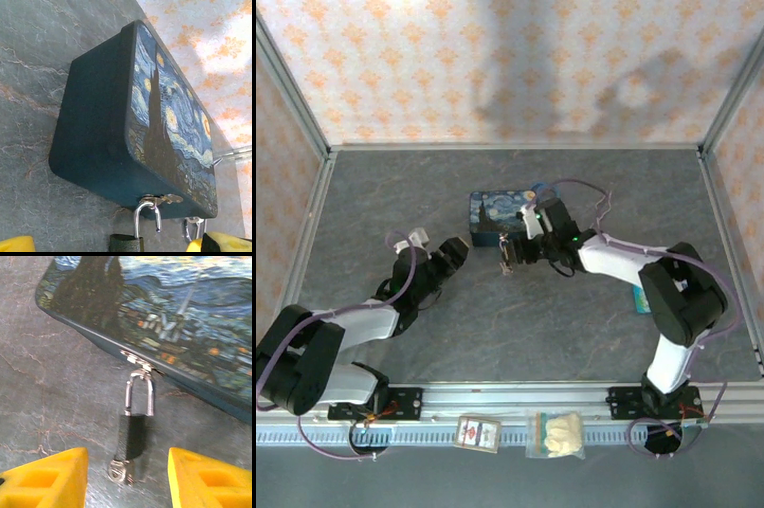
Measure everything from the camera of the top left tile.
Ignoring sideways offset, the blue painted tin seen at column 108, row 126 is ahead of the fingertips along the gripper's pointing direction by 8.4 cm.
